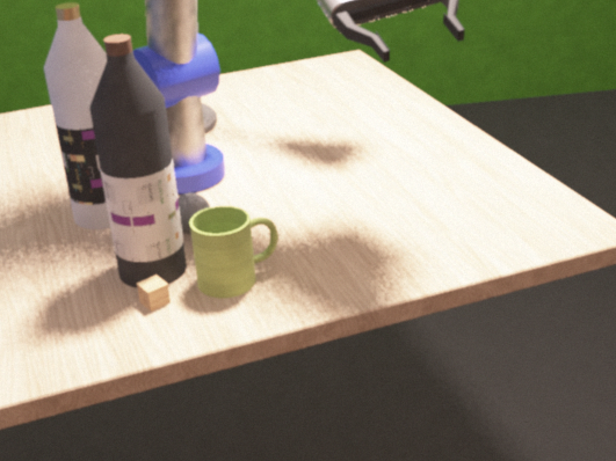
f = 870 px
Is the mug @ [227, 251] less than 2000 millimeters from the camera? Yes.
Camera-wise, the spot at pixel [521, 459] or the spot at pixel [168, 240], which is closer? spot at pixel [168, 240]
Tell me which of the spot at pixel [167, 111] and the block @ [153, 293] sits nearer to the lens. block @ [153, 293]
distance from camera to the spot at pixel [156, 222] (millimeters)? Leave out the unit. 1045
